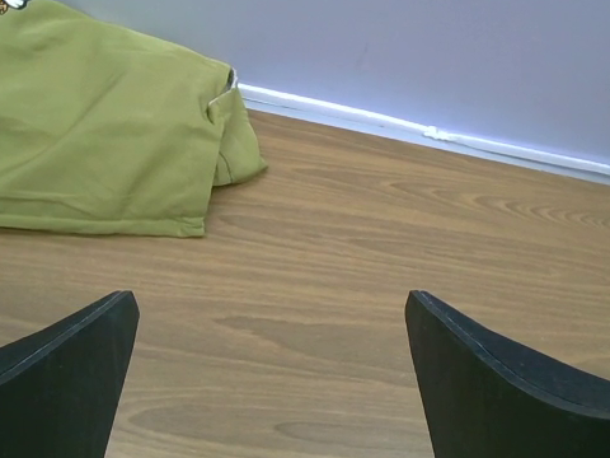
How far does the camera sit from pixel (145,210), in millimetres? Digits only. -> 376
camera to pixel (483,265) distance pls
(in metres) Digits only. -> 0.465
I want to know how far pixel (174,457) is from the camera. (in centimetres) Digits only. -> 30.8
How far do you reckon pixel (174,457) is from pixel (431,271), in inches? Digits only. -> 10.3
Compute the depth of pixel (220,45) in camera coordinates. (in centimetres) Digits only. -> 49.1
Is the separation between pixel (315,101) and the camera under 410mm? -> No.
